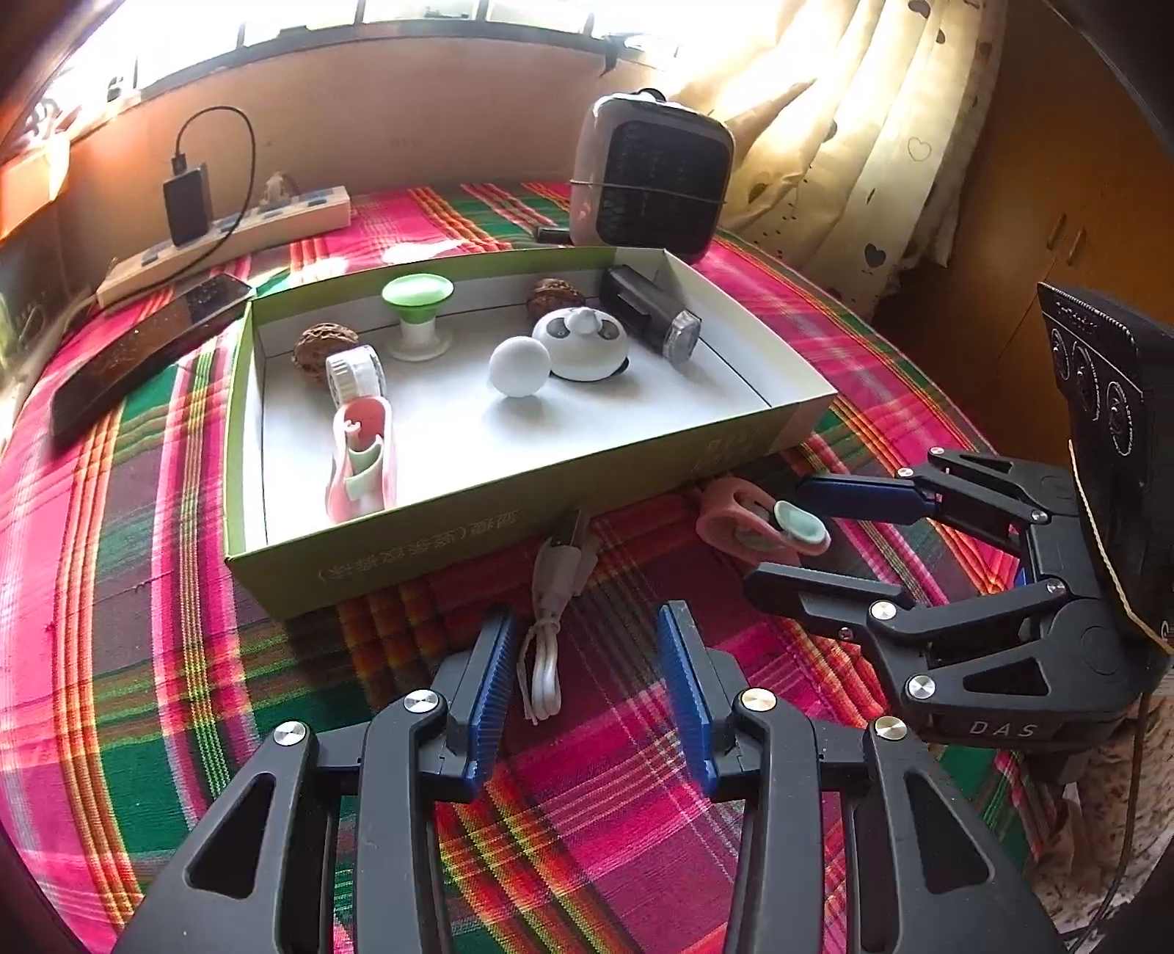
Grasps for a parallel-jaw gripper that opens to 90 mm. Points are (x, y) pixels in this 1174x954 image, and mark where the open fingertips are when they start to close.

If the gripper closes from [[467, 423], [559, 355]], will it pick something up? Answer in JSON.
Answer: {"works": false, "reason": "blocked"}

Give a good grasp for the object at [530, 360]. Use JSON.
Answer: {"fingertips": [[460, 393], [575, 387]]}

